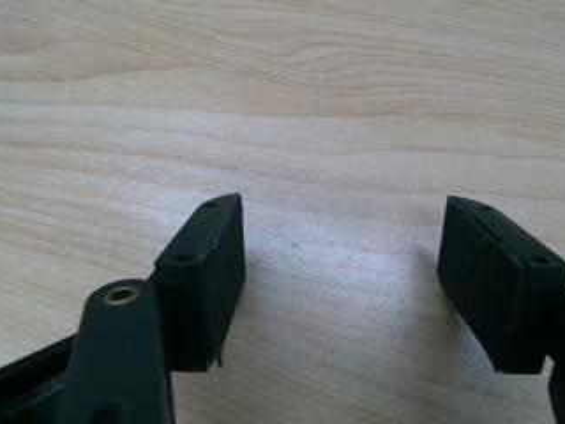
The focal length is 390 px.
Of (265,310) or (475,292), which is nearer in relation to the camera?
(475,292)

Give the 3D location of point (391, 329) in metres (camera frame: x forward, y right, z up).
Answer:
(0.097, 0.028, -0.030)

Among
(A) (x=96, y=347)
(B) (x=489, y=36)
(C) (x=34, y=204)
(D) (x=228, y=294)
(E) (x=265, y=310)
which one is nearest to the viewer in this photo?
(A) (x=96, y=347)

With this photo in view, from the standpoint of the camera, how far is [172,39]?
159 millimetres

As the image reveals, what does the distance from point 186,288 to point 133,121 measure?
0.092 m

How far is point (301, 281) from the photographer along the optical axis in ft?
0.345

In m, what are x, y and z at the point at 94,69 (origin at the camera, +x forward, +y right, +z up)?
(0.152, -0.072, 0.055)

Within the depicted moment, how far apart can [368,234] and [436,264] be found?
0.069 ft

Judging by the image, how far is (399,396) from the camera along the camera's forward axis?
3.51 inches

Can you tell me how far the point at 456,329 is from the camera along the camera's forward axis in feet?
0.315

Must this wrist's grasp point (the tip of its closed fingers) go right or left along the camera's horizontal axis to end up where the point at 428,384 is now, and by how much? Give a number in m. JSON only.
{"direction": "right", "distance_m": 0.018}

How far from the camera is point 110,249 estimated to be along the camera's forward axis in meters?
0.114

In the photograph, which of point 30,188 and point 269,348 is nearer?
point 269,348

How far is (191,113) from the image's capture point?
0.138 m

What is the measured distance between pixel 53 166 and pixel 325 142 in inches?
3.51

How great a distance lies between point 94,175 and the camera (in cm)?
12.7

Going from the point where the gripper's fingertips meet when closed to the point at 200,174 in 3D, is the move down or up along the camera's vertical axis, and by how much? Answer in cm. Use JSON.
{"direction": "up", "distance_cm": 1.9}

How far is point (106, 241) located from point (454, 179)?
0.107 metres

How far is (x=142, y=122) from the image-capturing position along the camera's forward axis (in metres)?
0.137

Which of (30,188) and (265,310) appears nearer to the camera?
(265,310)

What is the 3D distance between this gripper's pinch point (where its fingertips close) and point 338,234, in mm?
1

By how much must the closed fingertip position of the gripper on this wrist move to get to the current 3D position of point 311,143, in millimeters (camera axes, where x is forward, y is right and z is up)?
(17, -8, 29)

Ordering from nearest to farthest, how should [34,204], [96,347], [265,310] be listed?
[96,347], [265,310], [34,204]

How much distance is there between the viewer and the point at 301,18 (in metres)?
0.162

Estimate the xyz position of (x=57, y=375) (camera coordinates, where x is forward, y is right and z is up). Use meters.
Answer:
(0.066, -0.037, -0.027)

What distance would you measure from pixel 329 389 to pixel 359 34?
0.438ft
